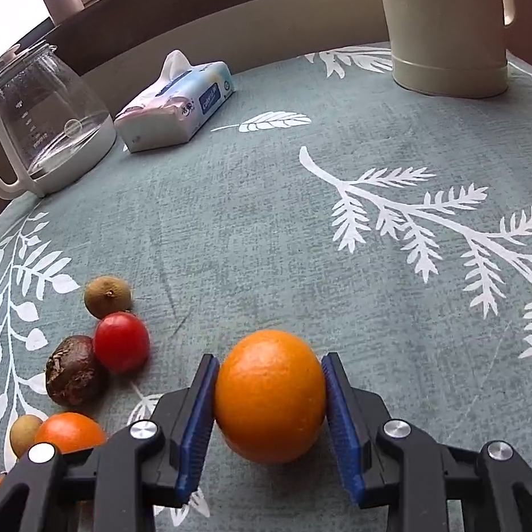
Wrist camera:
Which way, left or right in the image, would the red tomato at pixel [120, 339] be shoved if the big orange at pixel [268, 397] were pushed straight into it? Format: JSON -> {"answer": "left"}
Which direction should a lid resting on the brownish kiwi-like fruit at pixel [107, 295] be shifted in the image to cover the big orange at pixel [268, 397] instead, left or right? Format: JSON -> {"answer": "right"}
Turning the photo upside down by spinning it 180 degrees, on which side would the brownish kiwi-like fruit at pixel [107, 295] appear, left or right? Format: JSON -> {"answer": "right"}
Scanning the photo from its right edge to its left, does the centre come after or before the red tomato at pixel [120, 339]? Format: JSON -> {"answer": "before"}
